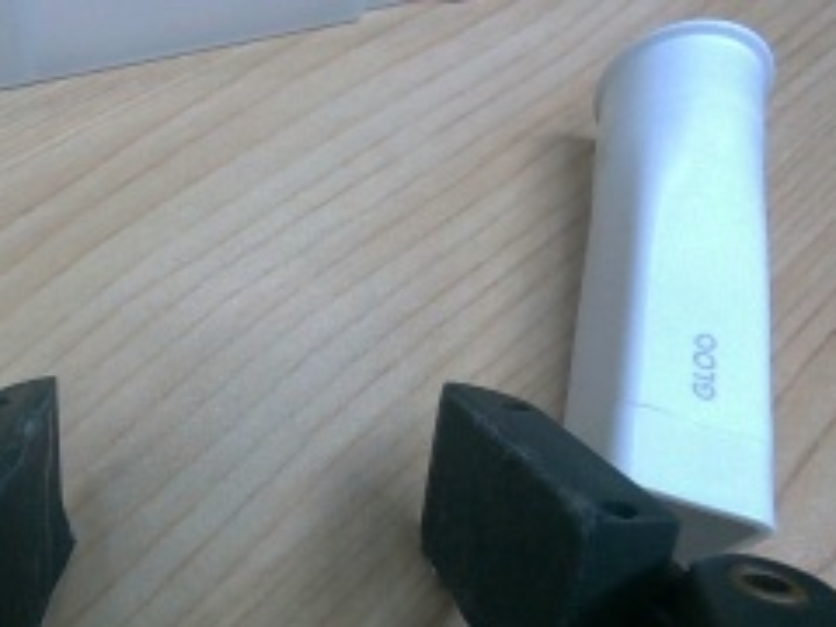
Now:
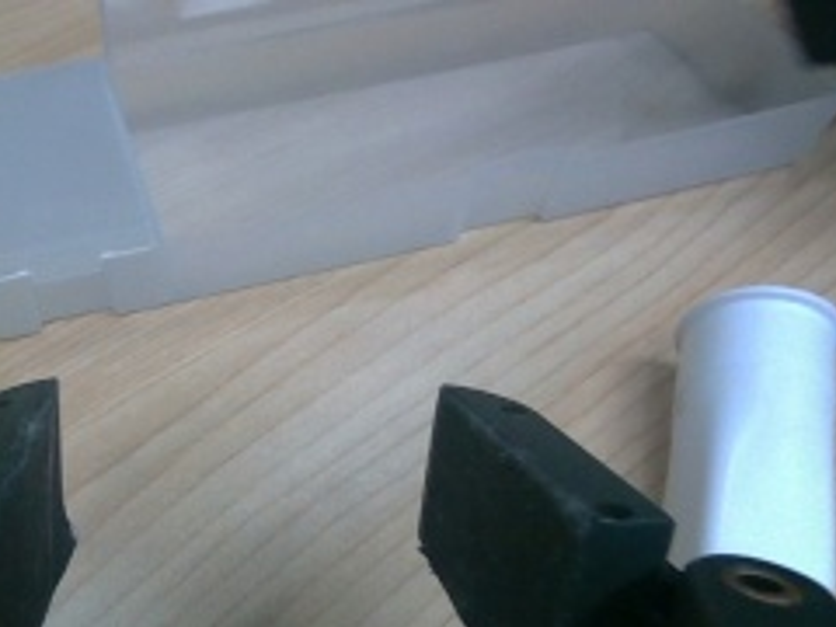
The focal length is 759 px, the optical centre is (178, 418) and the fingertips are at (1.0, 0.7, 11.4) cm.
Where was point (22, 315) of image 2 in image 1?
out of view
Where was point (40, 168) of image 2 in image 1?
out of view
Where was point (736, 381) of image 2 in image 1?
[662, 121]
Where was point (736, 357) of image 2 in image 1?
[662, 95]
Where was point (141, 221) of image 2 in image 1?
out of view
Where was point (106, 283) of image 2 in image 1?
out of view
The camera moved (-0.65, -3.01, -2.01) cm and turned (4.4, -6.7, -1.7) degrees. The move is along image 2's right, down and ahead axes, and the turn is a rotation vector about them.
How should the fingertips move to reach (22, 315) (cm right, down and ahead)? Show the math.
Same point in image 1: out of view, so can't triangulate
Estimated depth ≈ 17.4 cm
Right of the camera = (x − centre x) × depth / focal length = (22 − 178) × 17.4 / 759 = -3.6 cm
Down from the camera = (y − centre y) × depth / focal length = (315 − 418) × 17.4 / 759 = -2.4 cm
From the fingertips = (right, down, depth) − fingertips = (-3.6, -2.4, 17.4) − (1.0, 0.7, 11.4) = (-4.6, -3.1, 6.0) cm
Between the fingers? no
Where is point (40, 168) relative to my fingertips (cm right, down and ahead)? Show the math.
Same point in image 1: out of view, so can't triangulate
Estimated depth ≈ 18.4 cm
Right of the camera = (x − centre x) × depth / focal length = (40 − 178) × 18.4 / 759 = -3.3 cm
Down from the camera = (y − centre y) × depth / focal length = (168 − 418) × 18.4 / 759 = -6.1 cm
From the fingertips = (right, down, depth) − fingertips = (-3.3, -6.1, 18.4) − (1.0, 0.7, 11.4) = (-4.3, -6.8, 7.0) cm
Between the fingers? no
